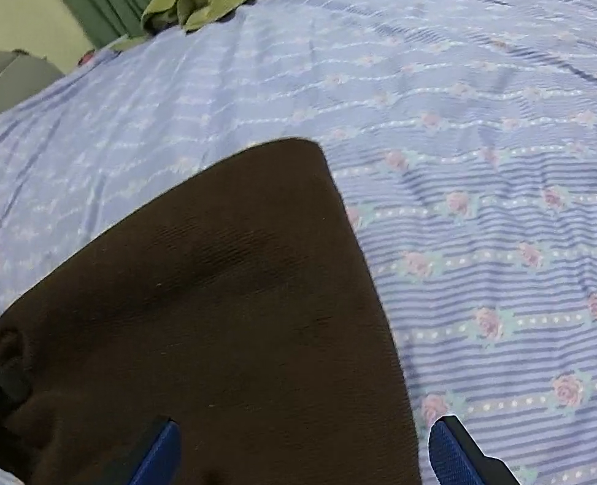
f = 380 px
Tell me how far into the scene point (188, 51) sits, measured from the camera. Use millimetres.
Point (188, 51) sits about 671 millimetres away.
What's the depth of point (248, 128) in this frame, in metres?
Its depth is about 0.403 metres.
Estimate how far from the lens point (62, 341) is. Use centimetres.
Point (62, 341) sits about 18.6 centimetres away.
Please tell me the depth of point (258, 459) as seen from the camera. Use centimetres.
It's 15.2 centimetres away.
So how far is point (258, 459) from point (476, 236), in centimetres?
About 20.5 centimetres.
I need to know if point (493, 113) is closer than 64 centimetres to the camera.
yes
